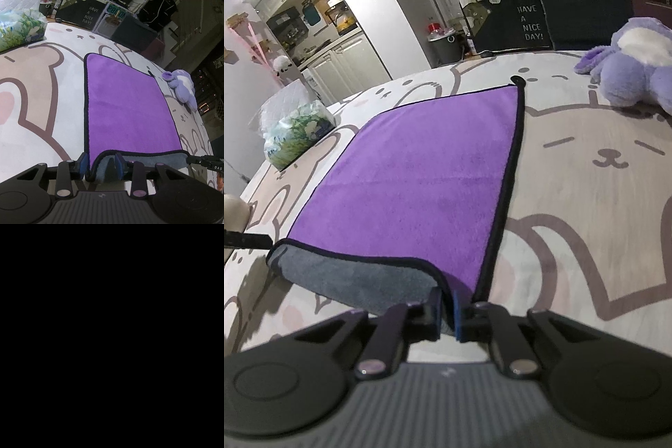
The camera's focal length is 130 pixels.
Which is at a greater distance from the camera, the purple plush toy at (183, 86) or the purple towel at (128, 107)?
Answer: purple plush toy
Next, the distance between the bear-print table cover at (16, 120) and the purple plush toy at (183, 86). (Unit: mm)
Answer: 587
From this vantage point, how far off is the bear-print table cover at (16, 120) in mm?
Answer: 147
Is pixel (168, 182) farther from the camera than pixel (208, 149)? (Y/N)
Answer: N
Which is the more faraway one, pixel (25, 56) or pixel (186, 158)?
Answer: pixel (186, 158)
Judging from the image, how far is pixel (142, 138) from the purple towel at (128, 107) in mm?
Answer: 75
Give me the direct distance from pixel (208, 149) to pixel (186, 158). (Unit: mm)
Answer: 346
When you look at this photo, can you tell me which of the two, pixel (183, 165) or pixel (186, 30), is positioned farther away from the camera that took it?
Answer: pixel (186, 30)
